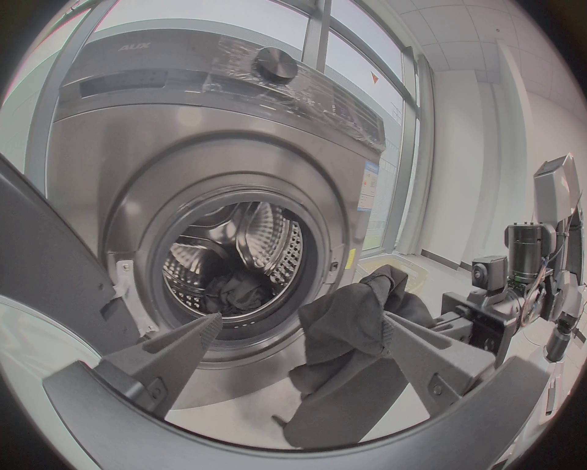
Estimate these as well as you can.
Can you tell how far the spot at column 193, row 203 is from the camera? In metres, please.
0.170 metres.

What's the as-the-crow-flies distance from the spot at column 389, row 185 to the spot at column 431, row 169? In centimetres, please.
71.9 centimetres.

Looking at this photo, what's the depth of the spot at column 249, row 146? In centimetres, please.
18.5 centimetres.

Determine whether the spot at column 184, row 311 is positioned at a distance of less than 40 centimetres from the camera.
Yes.

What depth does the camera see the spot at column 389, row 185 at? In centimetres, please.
158.6 centimetres.

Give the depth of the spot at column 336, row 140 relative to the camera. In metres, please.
0.241 metres.

